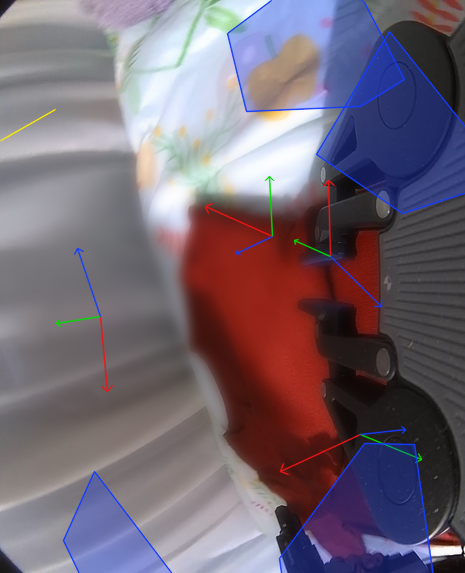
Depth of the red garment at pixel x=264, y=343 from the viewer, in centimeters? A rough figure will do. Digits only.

23

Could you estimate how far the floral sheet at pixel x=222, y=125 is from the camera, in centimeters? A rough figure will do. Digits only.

21

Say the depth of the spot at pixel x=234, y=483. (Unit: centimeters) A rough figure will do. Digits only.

49

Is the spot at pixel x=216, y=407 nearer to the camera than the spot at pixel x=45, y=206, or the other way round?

spot at pixel x=45, y=206

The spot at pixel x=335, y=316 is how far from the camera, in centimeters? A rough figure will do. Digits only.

9

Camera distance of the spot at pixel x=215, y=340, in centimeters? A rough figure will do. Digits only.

32

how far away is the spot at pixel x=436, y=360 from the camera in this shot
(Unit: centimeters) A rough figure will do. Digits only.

4

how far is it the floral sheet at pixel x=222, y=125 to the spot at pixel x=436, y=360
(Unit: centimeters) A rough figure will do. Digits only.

24

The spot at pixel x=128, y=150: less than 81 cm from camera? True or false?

True

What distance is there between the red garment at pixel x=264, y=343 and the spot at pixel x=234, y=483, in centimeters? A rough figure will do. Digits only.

48

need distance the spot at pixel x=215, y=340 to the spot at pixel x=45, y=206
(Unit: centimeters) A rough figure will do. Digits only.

31

